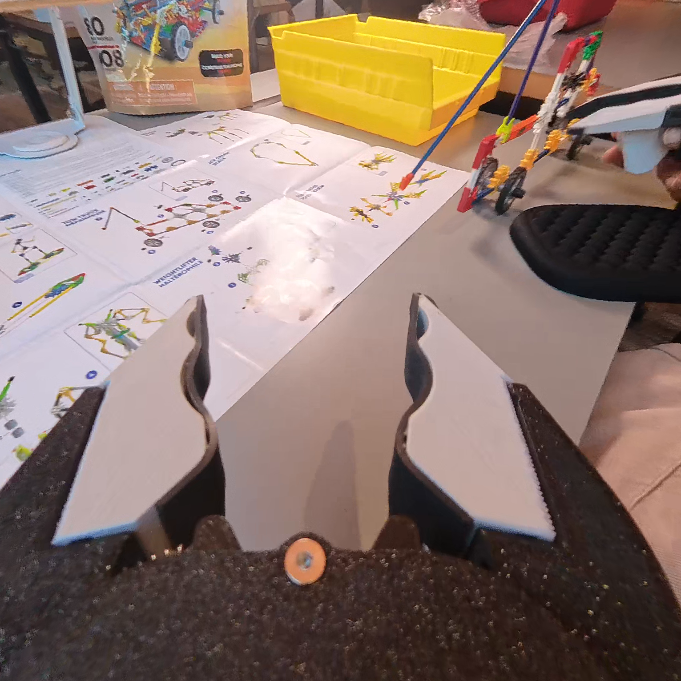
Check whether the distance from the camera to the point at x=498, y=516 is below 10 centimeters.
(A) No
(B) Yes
B
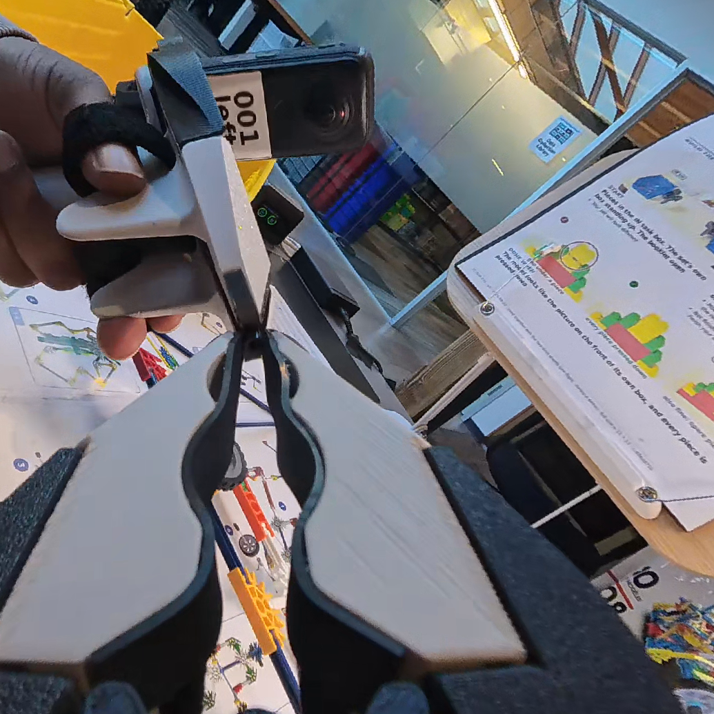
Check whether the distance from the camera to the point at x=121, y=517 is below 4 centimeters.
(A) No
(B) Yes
A
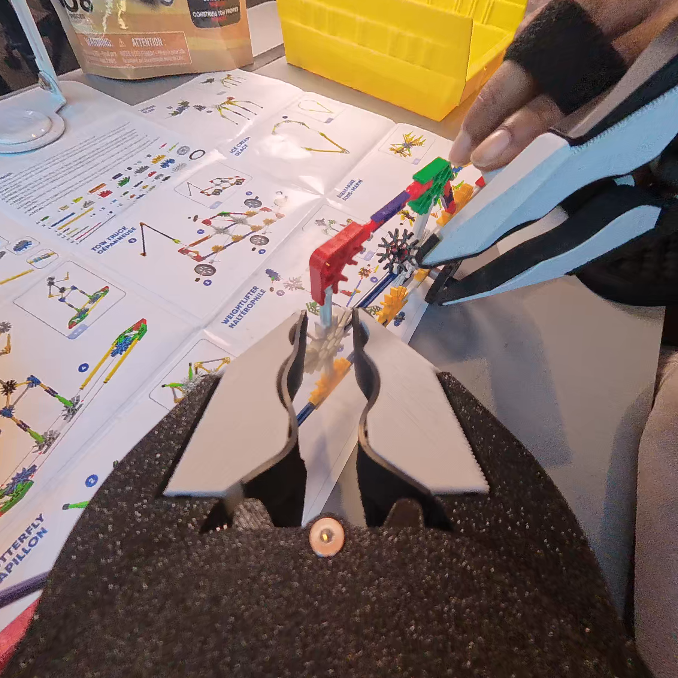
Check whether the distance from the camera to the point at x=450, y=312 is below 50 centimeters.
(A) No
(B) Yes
B
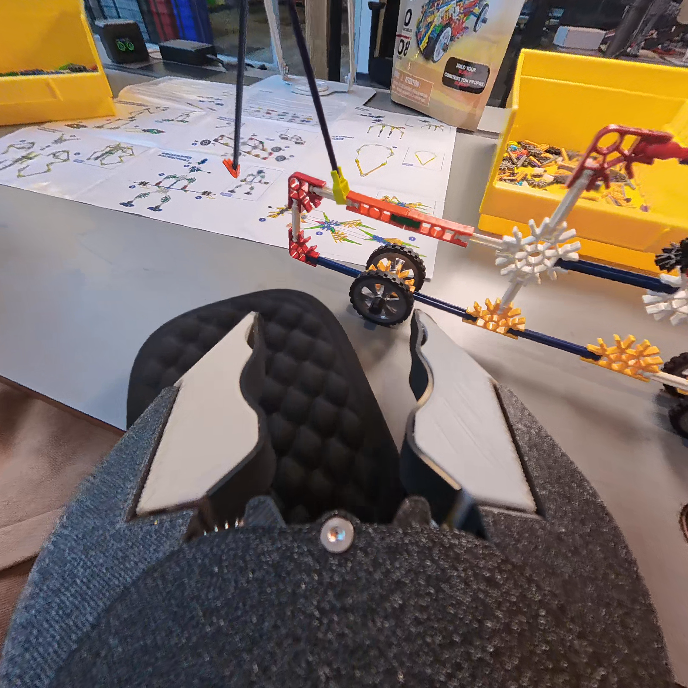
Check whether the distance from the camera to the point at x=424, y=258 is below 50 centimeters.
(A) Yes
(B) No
A
